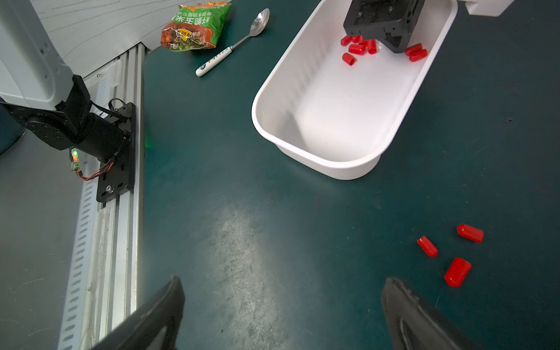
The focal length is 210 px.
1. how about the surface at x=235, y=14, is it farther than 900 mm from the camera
No.
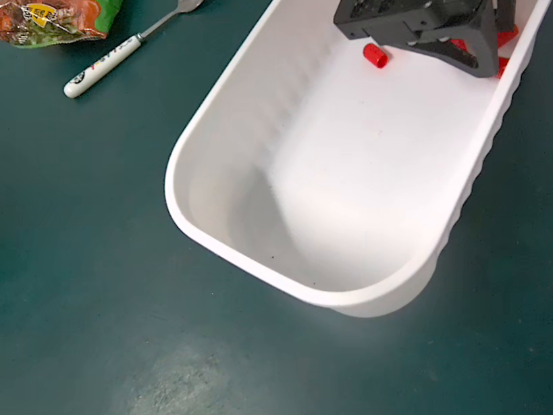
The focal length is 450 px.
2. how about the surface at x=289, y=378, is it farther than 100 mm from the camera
Yes.
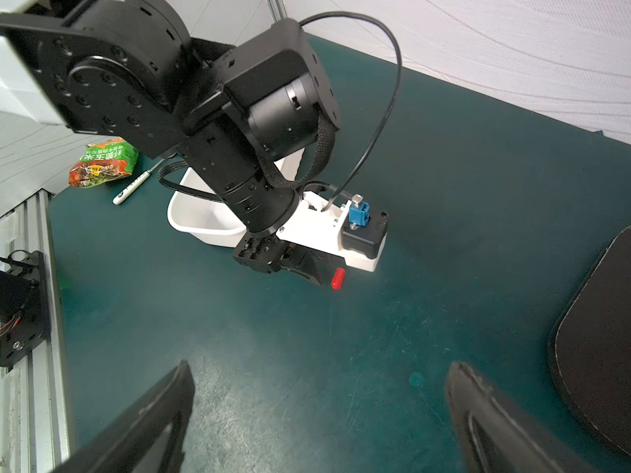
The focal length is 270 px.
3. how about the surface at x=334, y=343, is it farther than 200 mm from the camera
Yes.
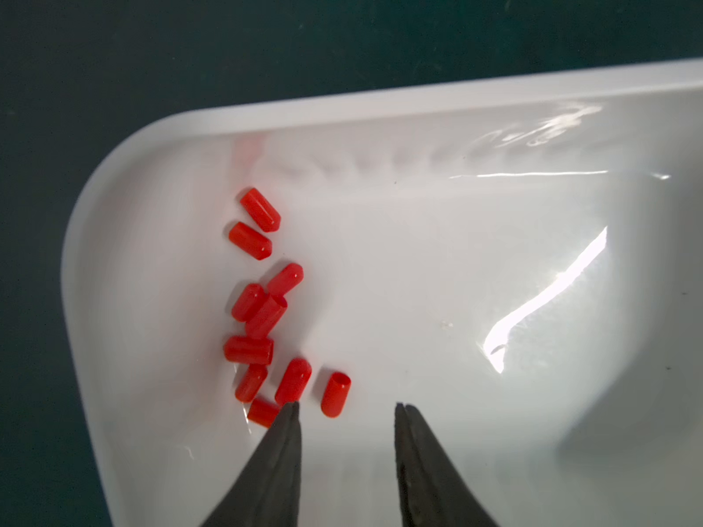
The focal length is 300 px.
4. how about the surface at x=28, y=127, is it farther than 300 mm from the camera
No.
